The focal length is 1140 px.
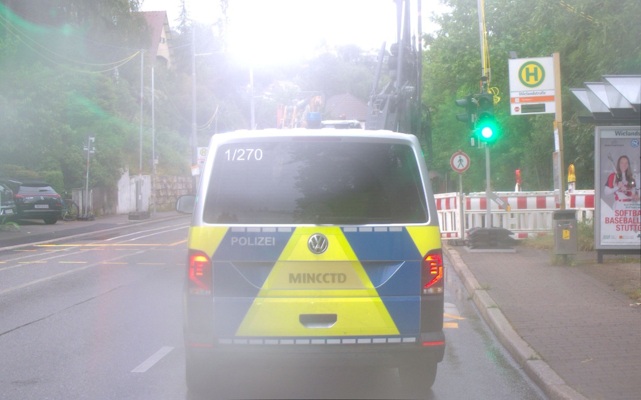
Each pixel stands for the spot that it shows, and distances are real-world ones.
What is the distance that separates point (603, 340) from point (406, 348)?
3446mm

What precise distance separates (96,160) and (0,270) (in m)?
23.8

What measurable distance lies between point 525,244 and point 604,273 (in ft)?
22.4

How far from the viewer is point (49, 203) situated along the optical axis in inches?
1415

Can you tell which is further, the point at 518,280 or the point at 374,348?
the point at 518,280

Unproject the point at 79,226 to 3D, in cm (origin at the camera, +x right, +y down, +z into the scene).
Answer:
(-733, 93, 3515)

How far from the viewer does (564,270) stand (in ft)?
57.6

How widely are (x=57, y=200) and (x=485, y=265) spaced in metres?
20.4

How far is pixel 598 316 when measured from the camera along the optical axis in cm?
1234

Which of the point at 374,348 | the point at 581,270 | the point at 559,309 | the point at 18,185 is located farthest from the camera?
the point at 18,185

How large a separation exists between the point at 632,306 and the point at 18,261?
11960 mm

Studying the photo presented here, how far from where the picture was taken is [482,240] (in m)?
21.6

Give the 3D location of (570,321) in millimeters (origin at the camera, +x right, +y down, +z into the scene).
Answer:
(2596, 1287, 11809)

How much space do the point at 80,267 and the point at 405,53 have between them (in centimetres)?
3969

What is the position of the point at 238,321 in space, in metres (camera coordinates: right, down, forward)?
(-0.53, 0.83, 7.59)

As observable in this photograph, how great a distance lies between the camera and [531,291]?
14.6m

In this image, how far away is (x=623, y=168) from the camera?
724 inches

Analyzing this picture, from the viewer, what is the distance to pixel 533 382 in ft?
30.1

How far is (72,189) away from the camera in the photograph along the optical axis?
40457 millimetres

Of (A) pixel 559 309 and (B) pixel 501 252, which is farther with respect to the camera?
(B) pixel 501 252

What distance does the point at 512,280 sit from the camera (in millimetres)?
16338

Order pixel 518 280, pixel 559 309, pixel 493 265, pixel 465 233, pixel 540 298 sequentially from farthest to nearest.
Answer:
pixel 465 233 → pixel 493 265 → pixel 518 280 → pixel 540 298 → pixel 559 309

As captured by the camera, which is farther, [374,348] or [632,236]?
[632,236]
